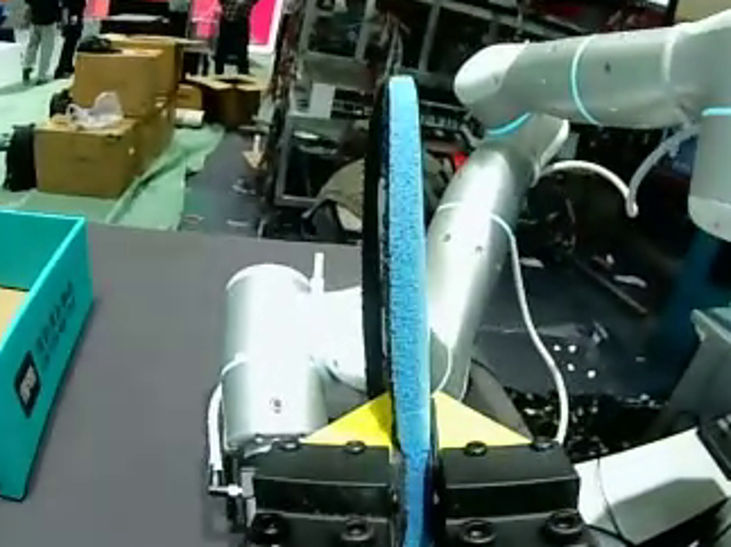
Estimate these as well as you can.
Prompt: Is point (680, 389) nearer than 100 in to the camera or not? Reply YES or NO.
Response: YES

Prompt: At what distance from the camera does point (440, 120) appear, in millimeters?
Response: 2373 mm

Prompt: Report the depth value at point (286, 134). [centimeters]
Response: 235.0 cm

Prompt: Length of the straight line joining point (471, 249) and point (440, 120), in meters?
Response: 2.034 m

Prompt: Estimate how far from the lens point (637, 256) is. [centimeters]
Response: 315.4 cm

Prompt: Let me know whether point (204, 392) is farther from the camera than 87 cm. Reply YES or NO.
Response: NO

